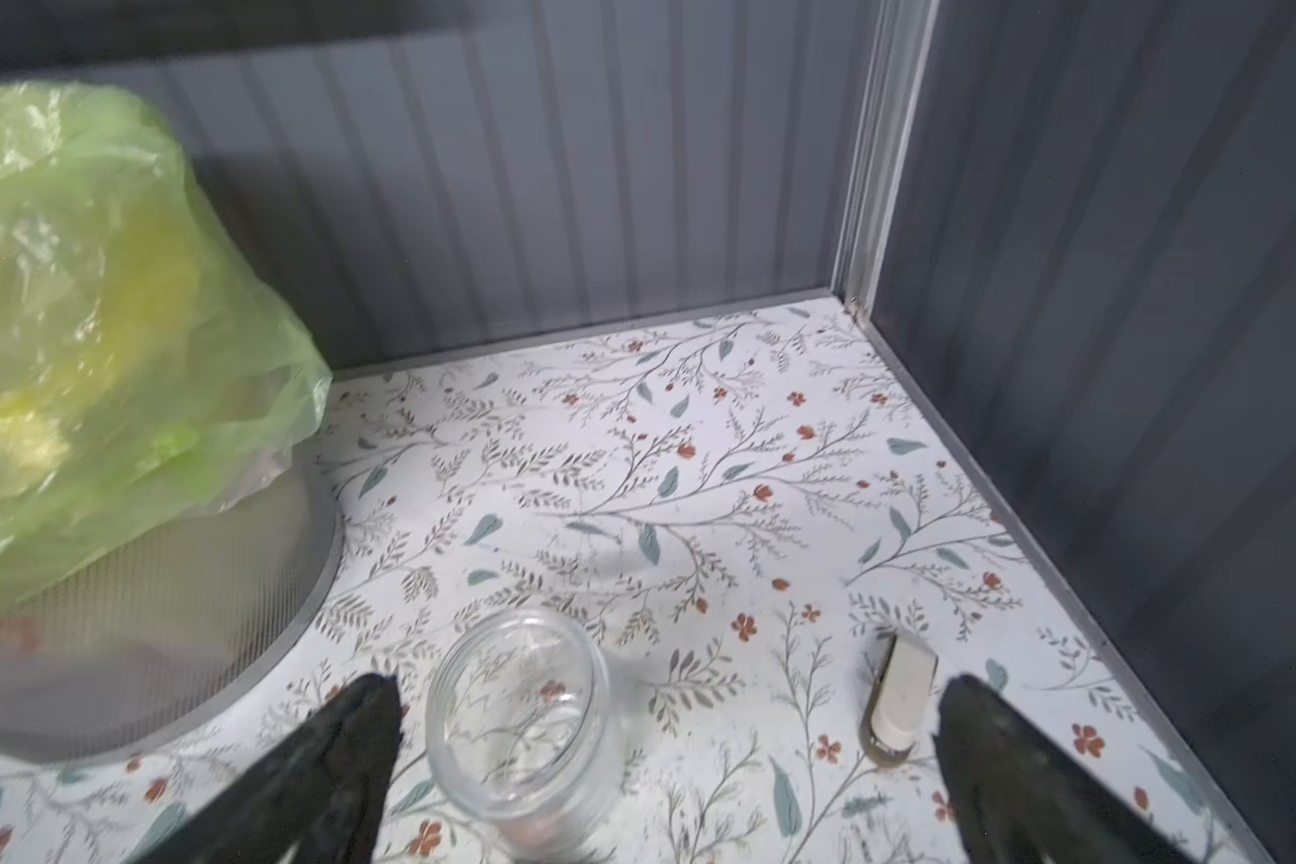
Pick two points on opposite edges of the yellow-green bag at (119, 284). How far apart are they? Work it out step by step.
True span ≈ 19.6 cm
Edge pixels: (119, 91), (119, 544)
Span in pixels = 544 − 91 = 453 px
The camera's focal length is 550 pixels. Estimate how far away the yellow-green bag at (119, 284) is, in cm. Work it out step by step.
Depth = focal length × true span ÷ span in pixels = 550 × 19.6 ÷ 453 = 23.8 cm
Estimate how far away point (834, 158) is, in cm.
56.2
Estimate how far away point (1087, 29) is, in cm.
34.4
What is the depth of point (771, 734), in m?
0.33
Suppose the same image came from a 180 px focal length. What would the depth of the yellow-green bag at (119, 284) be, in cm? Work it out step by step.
Depth = focal length × true span ÷ span in pixels = 180 × 19.6 ÷ 453 = 7.8 cm
